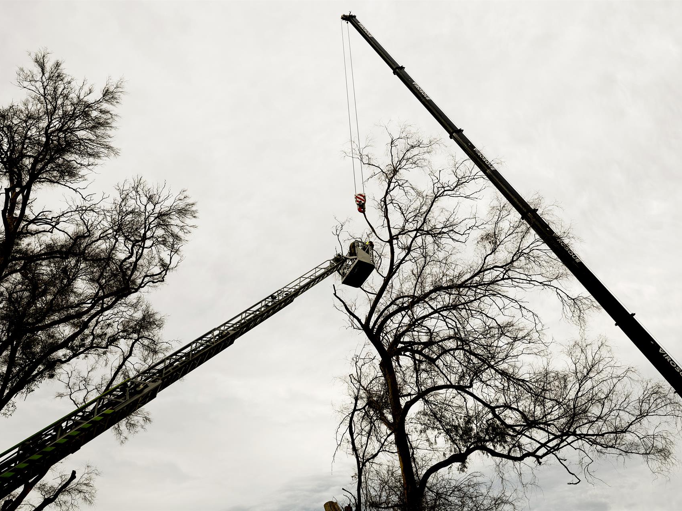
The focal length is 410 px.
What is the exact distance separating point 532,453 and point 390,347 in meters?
4.56

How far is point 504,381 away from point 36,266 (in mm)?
14590

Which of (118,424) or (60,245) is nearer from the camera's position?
(60,245)

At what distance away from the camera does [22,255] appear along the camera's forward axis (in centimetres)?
1321

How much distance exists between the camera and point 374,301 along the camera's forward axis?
1281cm

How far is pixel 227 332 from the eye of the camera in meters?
13.3

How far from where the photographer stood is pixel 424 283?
12.9 m

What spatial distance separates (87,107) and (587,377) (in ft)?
57.0

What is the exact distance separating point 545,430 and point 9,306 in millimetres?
15555

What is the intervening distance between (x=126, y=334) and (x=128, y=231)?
3.85 m

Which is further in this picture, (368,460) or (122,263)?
(122,263)

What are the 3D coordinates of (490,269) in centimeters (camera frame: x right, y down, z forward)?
(468, 43, 1249)

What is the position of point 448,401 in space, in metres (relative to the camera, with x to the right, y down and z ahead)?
(2.91, 3.94, 10.83)

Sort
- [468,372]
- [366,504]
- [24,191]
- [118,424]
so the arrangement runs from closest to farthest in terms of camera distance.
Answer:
[366,504] → [468,372] → [24,191] → [118,424]

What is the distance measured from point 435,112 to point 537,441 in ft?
40.8

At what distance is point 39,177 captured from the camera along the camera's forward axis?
13.8m

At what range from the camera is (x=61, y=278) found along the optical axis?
1356cm

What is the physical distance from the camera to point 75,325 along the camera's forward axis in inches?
558

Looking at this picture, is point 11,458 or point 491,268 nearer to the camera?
point 11,458

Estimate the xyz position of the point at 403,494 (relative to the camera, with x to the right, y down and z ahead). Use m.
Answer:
(1.54, 5.83, 9.85)

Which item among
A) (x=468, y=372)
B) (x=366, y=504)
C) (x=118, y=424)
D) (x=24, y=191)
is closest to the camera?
(x=366, y=504)

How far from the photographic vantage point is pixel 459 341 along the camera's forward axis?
1154 cm

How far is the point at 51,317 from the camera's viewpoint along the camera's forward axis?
13548 millimetres
